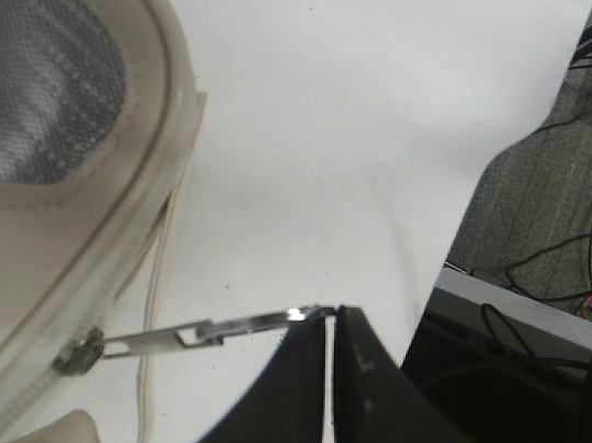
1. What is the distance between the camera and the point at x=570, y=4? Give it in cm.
approx. 31.7 cm
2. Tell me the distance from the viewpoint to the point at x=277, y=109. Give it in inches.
approx. 10.6 in
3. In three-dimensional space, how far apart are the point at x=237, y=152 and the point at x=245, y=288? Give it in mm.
approx. 65 mm
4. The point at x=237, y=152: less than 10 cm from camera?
no
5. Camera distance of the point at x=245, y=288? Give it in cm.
approx. 25.9 cm
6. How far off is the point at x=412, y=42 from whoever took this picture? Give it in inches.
approx. 11.5 in
